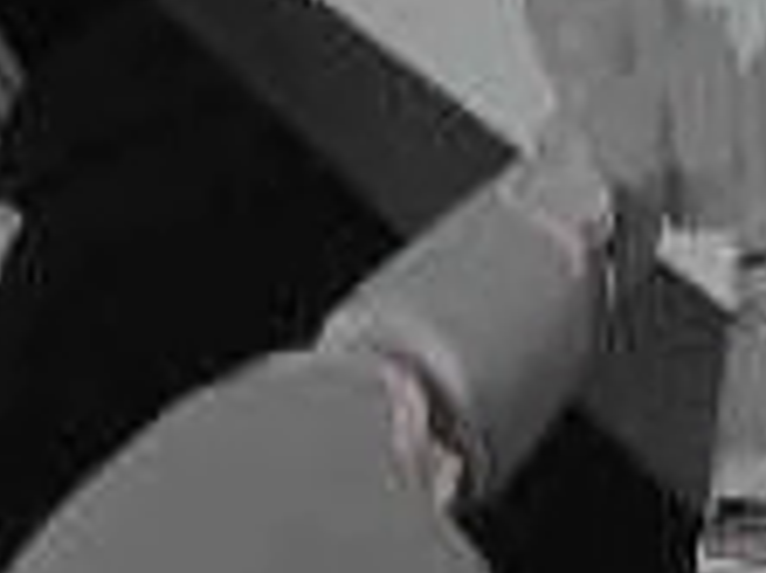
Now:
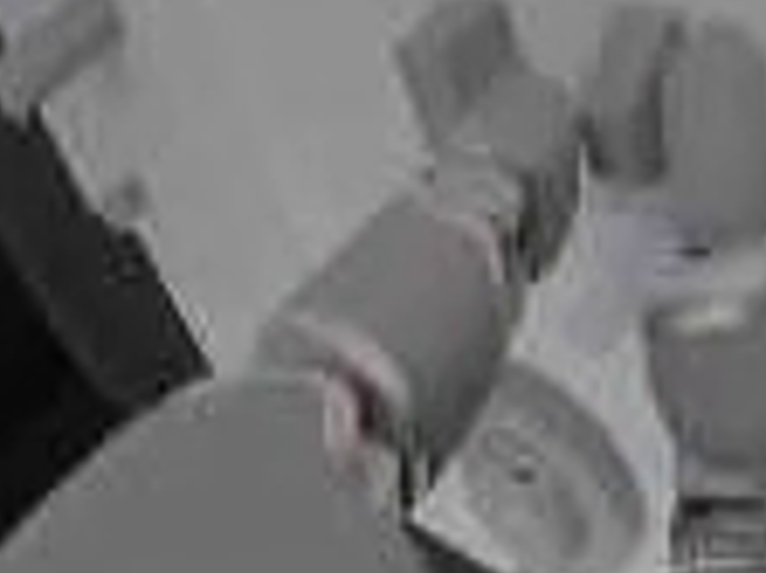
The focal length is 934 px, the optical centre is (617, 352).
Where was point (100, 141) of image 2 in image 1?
out of view
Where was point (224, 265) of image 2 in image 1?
out of view
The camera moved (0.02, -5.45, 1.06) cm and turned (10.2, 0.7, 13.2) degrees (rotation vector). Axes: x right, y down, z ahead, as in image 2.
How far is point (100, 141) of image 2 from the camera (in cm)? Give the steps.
Match in image 1: out of view, so can't triangulate
Depth ≈ 28.5 cm
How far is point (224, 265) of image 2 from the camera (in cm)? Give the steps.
Match in image 1: out of view, so can't triangulate
Depth ≈ 30.6 cm
